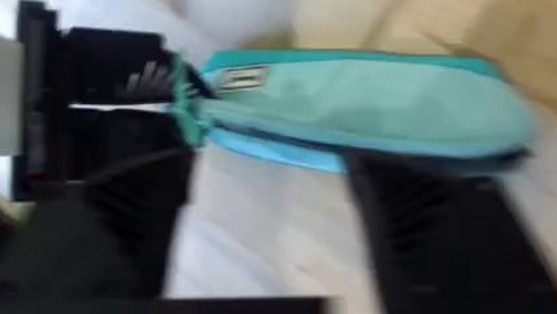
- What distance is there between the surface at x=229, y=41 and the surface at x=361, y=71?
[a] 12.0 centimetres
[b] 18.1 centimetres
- a
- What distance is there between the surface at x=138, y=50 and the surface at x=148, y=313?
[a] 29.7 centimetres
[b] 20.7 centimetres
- b
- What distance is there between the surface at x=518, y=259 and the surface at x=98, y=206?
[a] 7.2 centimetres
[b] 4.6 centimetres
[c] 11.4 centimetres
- c
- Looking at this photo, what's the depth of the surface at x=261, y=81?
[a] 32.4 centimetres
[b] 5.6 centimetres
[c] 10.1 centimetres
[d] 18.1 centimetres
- a
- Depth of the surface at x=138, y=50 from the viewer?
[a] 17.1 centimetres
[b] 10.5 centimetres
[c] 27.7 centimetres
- c
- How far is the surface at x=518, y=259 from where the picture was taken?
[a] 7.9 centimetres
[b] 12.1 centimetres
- b
